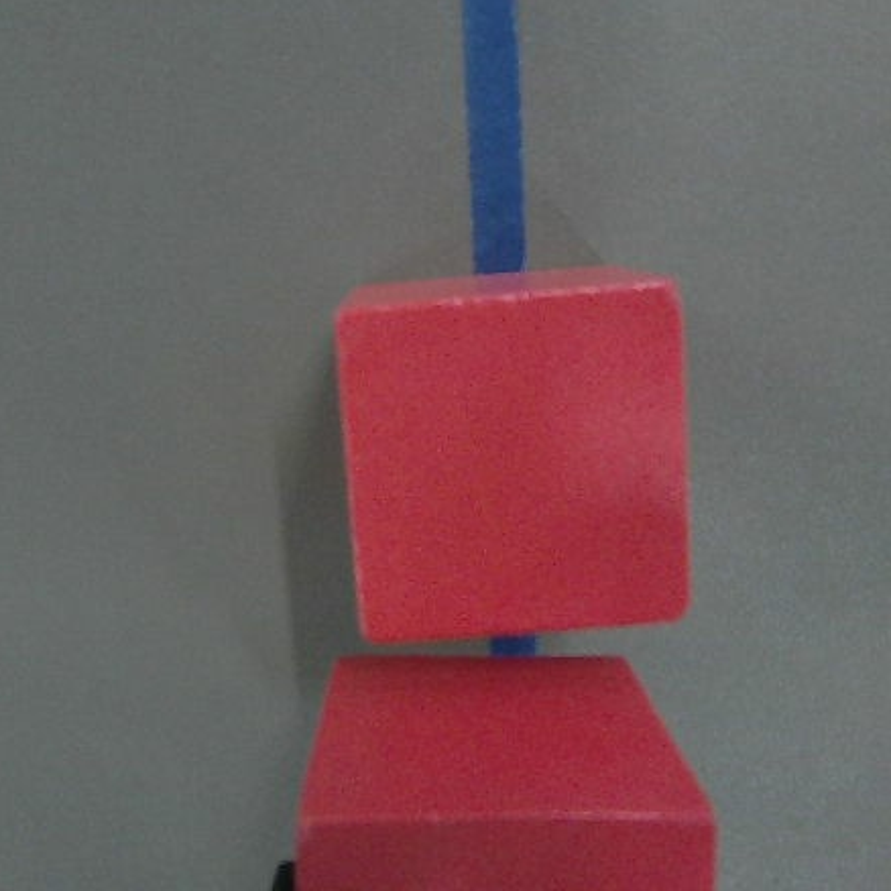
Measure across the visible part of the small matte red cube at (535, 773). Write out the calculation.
True size ≈ 5.0 cm
Edges: (308, 773), (692, 773)
Apparent size = 692 − 308 = 384 px
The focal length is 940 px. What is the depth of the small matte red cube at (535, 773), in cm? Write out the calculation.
Depth = focal length × true size ÷ apparent size = 940 × 5.0 ÷ 384 = 12.2 cm
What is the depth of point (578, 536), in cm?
13.6
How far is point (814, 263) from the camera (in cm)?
17.7
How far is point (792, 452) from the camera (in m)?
0.183
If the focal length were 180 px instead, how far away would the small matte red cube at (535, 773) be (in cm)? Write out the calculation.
Depth = focal length × true size ÷ apparent size = 180 × 5.0 ÷ 384 = 2.3 cm
